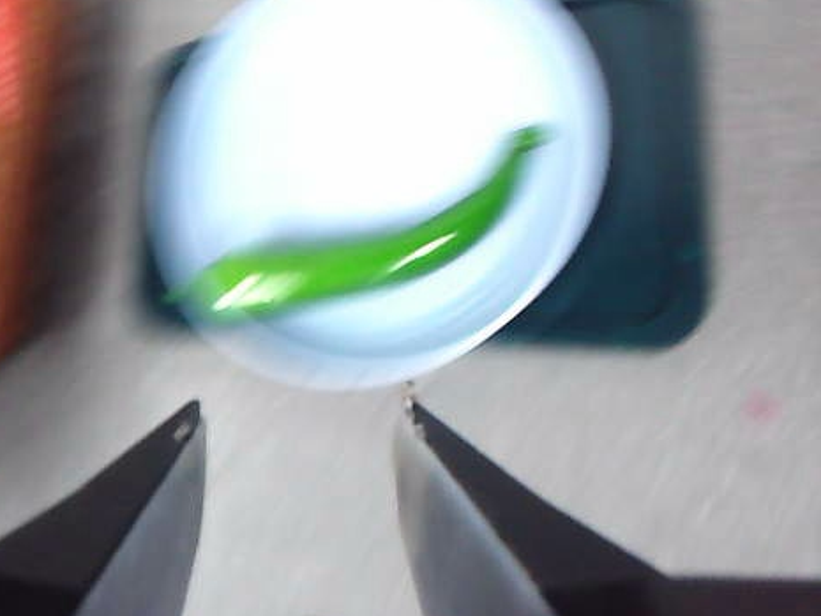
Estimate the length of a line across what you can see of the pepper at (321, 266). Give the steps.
Real span ~ 14.8 cm
Edge pixels: (202, 317), (517, 183)
Span in pixels = sqrt((517 - 202)**2 + (317 - 183)**2) = 342 px
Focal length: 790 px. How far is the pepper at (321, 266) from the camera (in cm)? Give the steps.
Distance from the camera = focal length * real span / span in pixels = 790 * 14.8 / 342 = 34.2 cm
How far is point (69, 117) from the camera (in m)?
0.461
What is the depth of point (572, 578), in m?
0.077
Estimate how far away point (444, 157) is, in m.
0.358
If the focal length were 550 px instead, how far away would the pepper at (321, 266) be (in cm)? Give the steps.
Distance from the camera = focal length * real span / span in pixels = 550 * 14.8 / 342 = 23.8 cm
